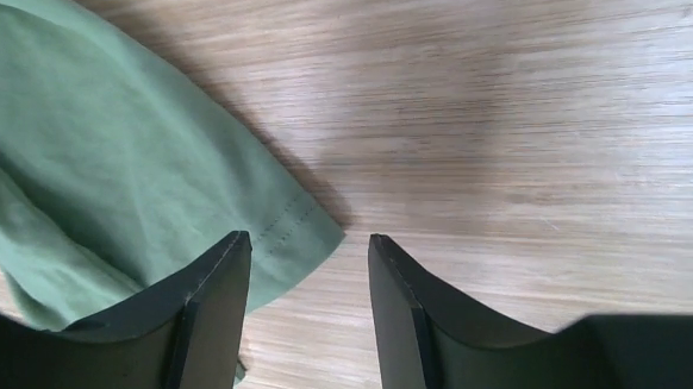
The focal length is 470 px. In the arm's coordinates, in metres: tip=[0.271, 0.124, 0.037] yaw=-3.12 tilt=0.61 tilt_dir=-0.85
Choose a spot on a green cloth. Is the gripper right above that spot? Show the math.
Green cloth: pixel (92, 168)
Where the gripper would land: (336, 209)
Gap right in the image ≈ -0.105 m
Gap up in the image ≈ 0.004 m
Image right, in the arm's axes = (cos(yaw), sin(yaw)) = (cos(-3.12), sin(-3.12)) = (-1.000, -0.022)
Image up, in the arm's axes = (-sin(yaw), cos(yaw)) = (0.022, -1.000)
Move = gap right · image right + gap up · image up = -0.105 · (-1.000, -0.022) + 0.004 · (0.022, -1.000) = (0.105, -0.002) m
Goal = tip + move = (0.271, 0.124) + (0.105, -0.002) = (0.376, 0.122) m
Distance to move = √(0.105² + (-0.002)²) = 0.105 m
Lined up (within 0.02 m)? 0.105 ≥ 0.02, so no
